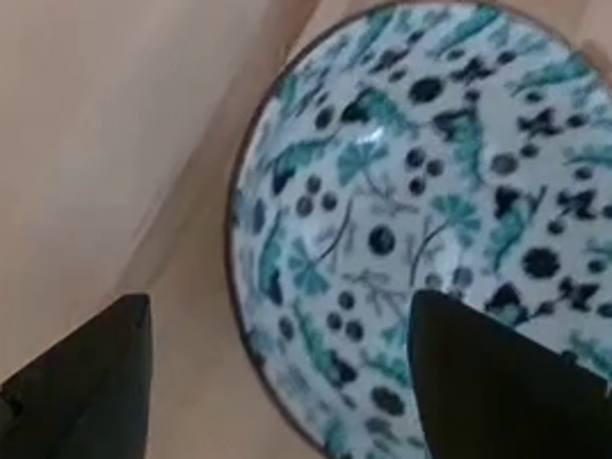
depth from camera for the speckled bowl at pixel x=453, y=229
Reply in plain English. I'd estimate 23.4 centimeters.
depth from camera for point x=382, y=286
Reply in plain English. I'd estimate 22.7 centimeters.
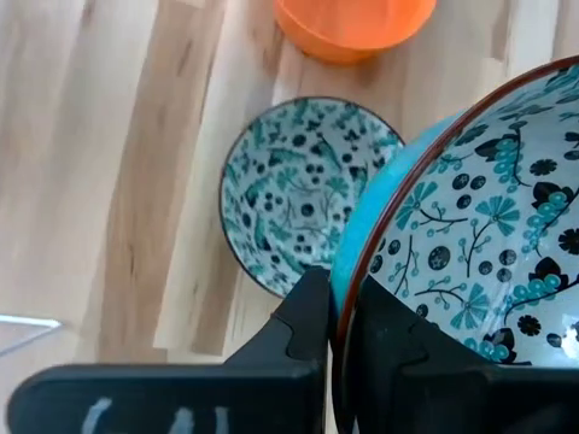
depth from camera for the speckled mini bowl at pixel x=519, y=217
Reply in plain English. I'd estimate 13.6 centimeters.
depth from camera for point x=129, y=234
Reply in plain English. I'd estimate 25.6 centimeters.
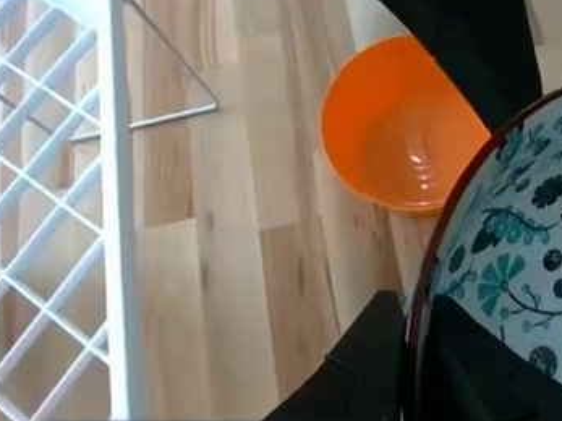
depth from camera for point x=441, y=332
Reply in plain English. I'd estimate 8.1 centimeters.
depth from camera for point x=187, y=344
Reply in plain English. I'd estimate 36.9 centimeters.
